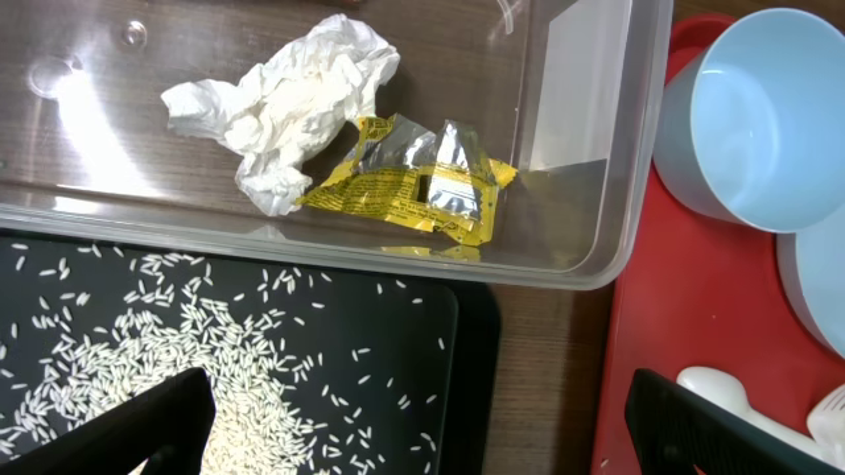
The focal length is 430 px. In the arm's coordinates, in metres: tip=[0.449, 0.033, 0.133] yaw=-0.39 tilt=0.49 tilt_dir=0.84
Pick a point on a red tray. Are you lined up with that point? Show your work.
Red tray: at (703, 312)
Where the gripper would land: (375, 302)
Offset right in the image ~ 0.211 m
Offset up in the image ~ -0.012 m
Image right, in the arm's axes = (cos(yaw), sin(yaw)) = (cos(-0.39), sin(-0.39)) = (0.925, -0.380)
Image up, in the arm's axes = (-sin(yaw), cos(yaw)) = (0.380, 0.925)
Move = offset right * image right + offset up * image up = 0.211 * (0.925, -0.380) + (-0.012) * (0.380, 0.925) = (0.191, -0.091) m
Target = tip + move = (0.449, 0.033) + (0.191, -0.091) = (0.640, -0.058) m
Distance to move = sqrt(0.191**2 + (-0.091)**2) = 0.212 m
Lined up (within 0.02 m)? 0.212 >= 0.02, so no
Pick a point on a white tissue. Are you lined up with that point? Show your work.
White tissue: at (273, 118)
Where the gripper would land: (375, 302)
Offset right in the image ~ -0.048 m
Offset up in the image ~ 0.088 m
Image right, in the arm's axes = (cos(yaw), sin(yaw)) = (cos(-0.39), sin(-0.39)) = (0.925, -0.380)
Image up, in the arm's axes = (-sin(yaw), cos(yaw)) = (0.380, 0.925)
Move = offset right * image right + offset up * image up = -0.048 * (0.925, -0.380) + 0.088 * (0.380, 0.925) = (-0.011, 0.100) m
Target = tip + move = (0.449, 0.033) + (-0.011, 0.100) = (0.438, 0.133) m
Distance to move = sqrt((-0.011)**2 + 0.100**2) = 0.101 m
Lined up (within 0.02 m)? 0.101 >= 0.02, so no
